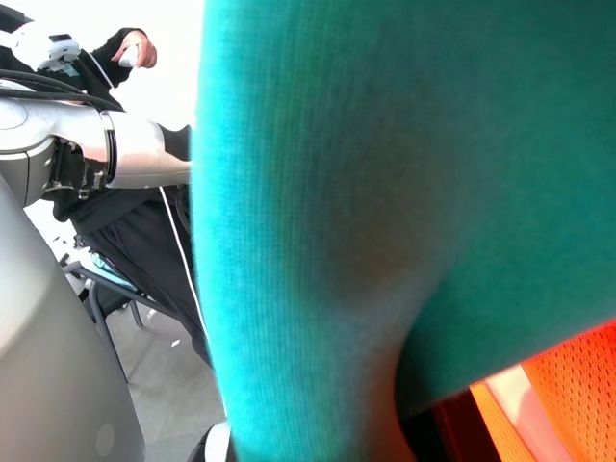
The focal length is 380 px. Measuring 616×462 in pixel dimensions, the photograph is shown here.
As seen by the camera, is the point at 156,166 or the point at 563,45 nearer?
the point at 563,45

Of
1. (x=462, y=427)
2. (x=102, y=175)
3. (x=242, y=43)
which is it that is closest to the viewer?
(x=242, y=43)

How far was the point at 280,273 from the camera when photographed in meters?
0.05

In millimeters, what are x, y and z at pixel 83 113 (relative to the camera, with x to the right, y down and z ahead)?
(-182, -98, 311)

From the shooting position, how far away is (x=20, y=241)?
20.3 centimetres

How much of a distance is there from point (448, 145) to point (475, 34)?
1.5cm

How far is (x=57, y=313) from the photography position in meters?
0.20

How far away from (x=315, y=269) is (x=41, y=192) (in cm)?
32.3

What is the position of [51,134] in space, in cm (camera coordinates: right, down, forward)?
(-19.2, -7.3, 28.6)

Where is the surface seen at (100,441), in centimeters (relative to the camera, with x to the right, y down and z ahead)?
(-11.0, 11.5, 20.3)

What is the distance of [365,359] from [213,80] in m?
0.04

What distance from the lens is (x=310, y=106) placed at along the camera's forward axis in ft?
0.15

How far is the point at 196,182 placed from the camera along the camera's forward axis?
50 millimetres

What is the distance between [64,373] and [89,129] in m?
0.20

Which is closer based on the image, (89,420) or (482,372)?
(482,372)

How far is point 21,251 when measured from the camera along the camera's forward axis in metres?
0.20

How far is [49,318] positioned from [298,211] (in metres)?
0.21

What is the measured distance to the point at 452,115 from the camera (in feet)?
0.17

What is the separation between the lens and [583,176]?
5.6 centimetres

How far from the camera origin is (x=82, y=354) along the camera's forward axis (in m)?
0.21

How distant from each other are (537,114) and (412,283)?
0.099 feet

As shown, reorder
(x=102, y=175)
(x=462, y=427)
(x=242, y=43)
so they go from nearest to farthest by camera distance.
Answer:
1. (x=242, y=43)
2. (x=462, y=427)
3. (x=102, y=175)

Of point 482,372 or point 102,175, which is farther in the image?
point 102,175
